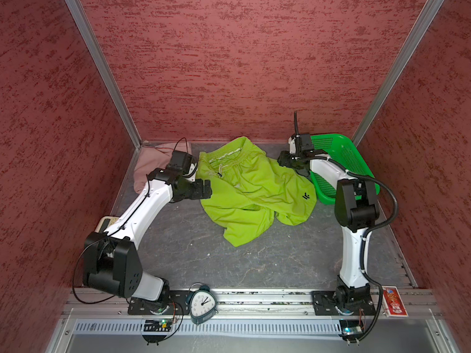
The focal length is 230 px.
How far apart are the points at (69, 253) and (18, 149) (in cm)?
38.6
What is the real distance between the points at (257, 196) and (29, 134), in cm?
78.2
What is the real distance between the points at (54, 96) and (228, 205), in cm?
70.6
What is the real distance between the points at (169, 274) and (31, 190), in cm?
49.6
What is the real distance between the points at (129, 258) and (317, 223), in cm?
75.5
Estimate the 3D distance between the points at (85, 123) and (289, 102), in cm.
85.0
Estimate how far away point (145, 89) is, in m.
1.024
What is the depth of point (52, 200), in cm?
69.1
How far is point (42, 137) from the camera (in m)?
0.653
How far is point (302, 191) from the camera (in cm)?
102.6
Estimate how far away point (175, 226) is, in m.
0.932
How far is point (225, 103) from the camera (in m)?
1.069
